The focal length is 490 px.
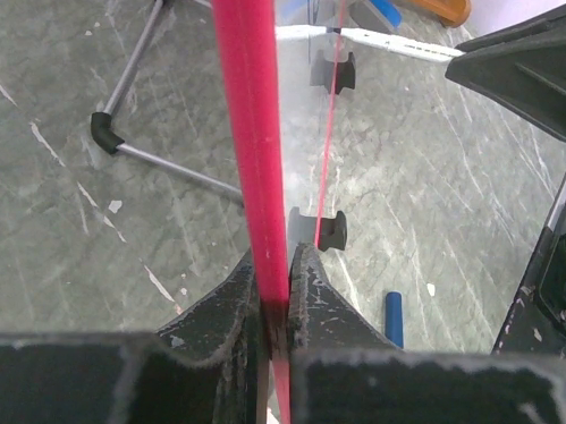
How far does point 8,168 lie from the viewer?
250mm

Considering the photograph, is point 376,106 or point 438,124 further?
point 438,124

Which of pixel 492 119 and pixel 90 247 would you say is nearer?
pixel 90 247

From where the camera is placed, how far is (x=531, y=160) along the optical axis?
0.574m

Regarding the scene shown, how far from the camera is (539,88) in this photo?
25.3cm

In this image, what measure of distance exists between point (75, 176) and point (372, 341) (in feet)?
0.748

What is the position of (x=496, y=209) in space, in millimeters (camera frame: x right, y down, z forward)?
(216, -3, 484)

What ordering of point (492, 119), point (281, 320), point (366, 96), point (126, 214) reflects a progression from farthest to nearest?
point (492, 119), point (366, 96), point (126, 214), point (281, 320)

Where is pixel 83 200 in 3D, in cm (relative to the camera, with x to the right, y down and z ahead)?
(-10.5, -0.7, 26.4)

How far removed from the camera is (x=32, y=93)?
27.3 cm

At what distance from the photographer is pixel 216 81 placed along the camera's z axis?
351 mm

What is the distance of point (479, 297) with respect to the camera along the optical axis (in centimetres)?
40.8

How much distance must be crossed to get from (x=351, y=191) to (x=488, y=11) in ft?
1.602

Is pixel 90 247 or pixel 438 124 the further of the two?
pixel 438 124

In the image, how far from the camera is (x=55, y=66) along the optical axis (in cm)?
28.8

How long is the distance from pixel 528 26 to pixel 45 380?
286 mm

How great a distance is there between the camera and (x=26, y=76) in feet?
0.904

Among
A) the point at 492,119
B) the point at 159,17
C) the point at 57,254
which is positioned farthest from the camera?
the point at 492,119

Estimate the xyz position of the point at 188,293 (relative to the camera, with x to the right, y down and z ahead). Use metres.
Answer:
(-0.051, 0.044, 0.273)

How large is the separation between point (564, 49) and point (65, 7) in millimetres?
291

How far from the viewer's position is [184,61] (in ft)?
1.126

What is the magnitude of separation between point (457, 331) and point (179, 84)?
276 mm
